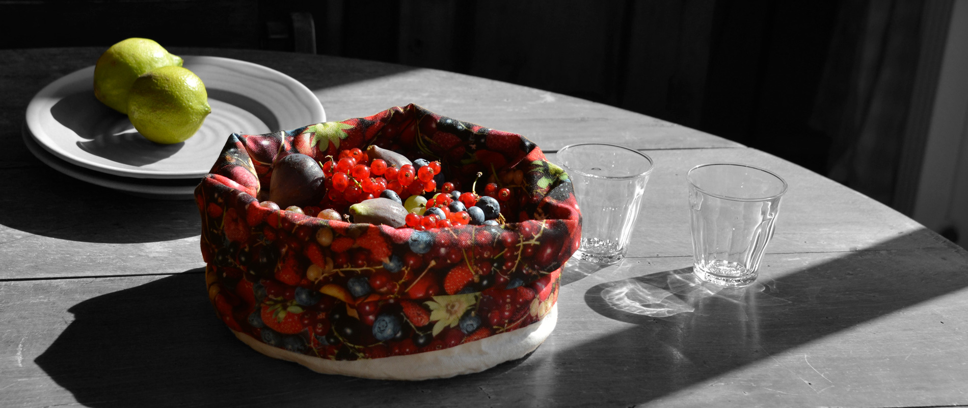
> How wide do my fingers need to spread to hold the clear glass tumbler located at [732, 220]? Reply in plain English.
The clear glass tumbler located at [732, 220] has a width of 6.0 cm.
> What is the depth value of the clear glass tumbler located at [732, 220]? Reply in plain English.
The clear glass tumbler located at [732, 220] lies at roughly 87.7 cm from the camera.
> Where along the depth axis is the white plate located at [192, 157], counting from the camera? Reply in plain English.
The distance between the camera and the white plate located at [192, 157] comes out to 101.8 cm.
